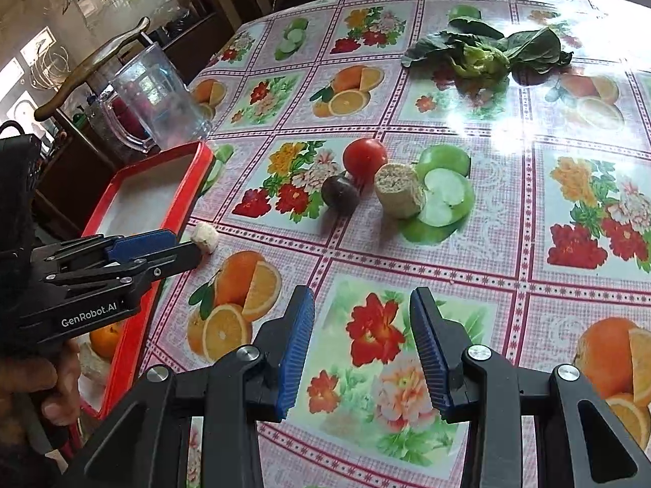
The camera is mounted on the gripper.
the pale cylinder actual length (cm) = 3.8
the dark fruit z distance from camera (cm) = 20.6
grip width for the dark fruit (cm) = 2.9
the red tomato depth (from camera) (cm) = 21.3
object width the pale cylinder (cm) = 2.7
